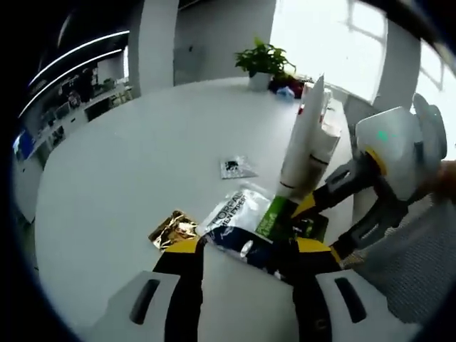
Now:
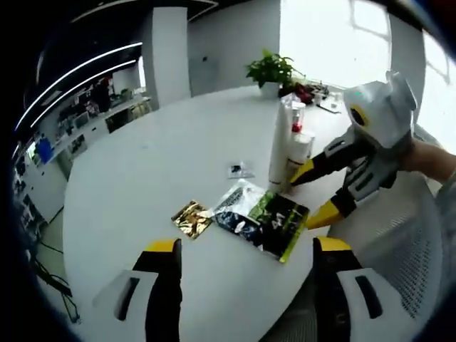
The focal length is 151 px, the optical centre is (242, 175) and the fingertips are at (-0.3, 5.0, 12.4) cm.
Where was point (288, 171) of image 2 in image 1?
[307, 172]
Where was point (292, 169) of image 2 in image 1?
[312, 170]
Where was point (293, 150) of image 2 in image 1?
[319, 146]
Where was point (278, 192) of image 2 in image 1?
[291, 197]
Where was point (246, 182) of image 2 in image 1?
[248, 184]
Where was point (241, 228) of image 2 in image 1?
[248, 249]
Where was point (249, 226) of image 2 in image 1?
[259, 246]
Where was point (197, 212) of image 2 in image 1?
[184, 228]
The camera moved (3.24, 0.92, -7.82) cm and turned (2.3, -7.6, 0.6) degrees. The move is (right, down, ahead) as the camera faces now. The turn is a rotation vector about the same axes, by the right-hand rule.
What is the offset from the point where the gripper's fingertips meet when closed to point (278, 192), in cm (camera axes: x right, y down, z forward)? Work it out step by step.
Match in image 1: (291, 197)
Lens distortion: small
Without the rotation = (291, 197) rotated by (-2.3, 7.6, -0.6) degrees = (315, 204)
Shift in x = 315 - 278 = 37 px
Pixels from centre = 315 - 242 = 73 px
Depth = (focal length * move right - pixels from centre * move ahead) / shift = (151 * 3.24 - 73 * (-7.82)) / 37 = (489.24 - (-570.86)) / 37 = 1060.1 / 37 = 28.7 cm
Right of the camera ~ 7.0 cm
Down from the camera ~ 3.2 cm
From the fingertips = (right, down, depth) - fingertips = (7.0, 3.2, 28.7) - (-0.3, 5.0, 12.4) = (7.3, -1.8, 16.3) cm
Between the fingers? no
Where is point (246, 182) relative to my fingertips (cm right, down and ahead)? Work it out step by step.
Match in image 1: (248, 184)
Lens distortion: small
Without the rotation = (248, 184) rotated by (-2.3, 7.6, -0.6) degrees = (268, 190)
Shift in x = 268 - 246 = 22 px
Pixels from centre = 268 - 242 = 26 px
Depth = (focal length * move right - pixels from centre * move ahead) / shift = (151 * 3.24 - 26 * (-7.82)) / 22 = (489.24 - (-203.32)) / 22 = 692.56 / 22 = 31.5 cm
Right of the camera = (x - centre x) * depth / focal length = (246 - 242) * 31.5 / 151 = 0.8 cm
Down from the camera = (y - centre y) * depth / focal length = (182 - 175) * 31.5 / 151 = 1.5 cm
From the fingertips = (right, down, depth) - fingertips = (0.8, 1.5, 31.5) - (-0.3, 5.0, 12.4) = (1.1, -3.5, 19.1) cm
Between the fingers? no
